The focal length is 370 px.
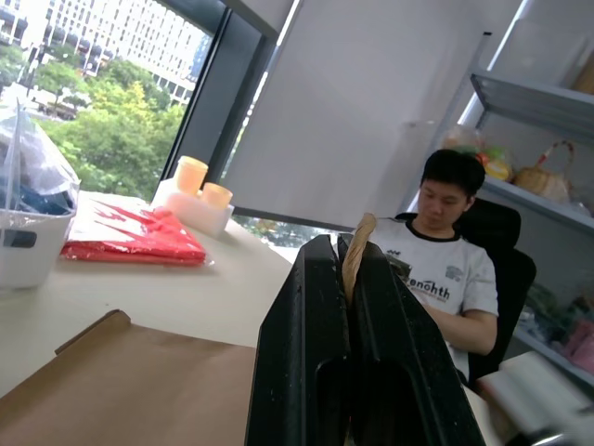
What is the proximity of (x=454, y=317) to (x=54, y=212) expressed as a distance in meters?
0.98

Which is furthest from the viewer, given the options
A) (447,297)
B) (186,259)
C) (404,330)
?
(447,297)

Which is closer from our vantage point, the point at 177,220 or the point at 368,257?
the point at 368,257

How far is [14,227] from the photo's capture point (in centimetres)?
33.5

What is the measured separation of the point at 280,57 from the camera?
41.14 inches

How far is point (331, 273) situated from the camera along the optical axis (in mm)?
70

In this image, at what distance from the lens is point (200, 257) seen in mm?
587

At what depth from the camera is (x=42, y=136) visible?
1.491 feet

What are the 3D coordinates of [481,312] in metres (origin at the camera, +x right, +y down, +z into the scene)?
(0.534, 0.255, 1.038)

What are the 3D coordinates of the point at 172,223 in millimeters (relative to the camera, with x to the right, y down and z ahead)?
(-221, -1, 655)

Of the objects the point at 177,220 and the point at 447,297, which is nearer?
the point at 177,220

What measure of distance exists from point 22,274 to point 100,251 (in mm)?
112

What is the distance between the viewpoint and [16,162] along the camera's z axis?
1.244 ft

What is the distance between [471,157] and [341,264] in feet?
3.54

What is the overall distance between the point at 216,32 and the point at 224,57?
0.255 feet

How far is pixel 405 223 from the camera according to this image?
114.7 centimetres

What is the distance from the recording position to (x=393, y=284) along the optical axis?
68 mm

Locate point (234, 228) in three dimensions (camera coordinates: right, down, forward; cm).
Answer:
(-14.4, 1.0, 86.5)

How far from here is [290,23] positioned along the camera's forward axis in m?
1.01

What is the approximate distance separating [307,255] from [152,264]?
50.3 centimetres

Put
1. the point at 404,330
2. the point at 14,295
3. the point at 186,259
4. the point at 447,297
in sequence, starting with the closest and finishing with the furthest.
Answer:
the point at 404,330, the point at 14,295, the point at 186,259, the point at 447,297

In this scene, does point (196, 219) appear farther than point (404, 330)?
Yes

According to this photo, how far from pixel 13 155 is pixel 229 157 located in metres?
0.72
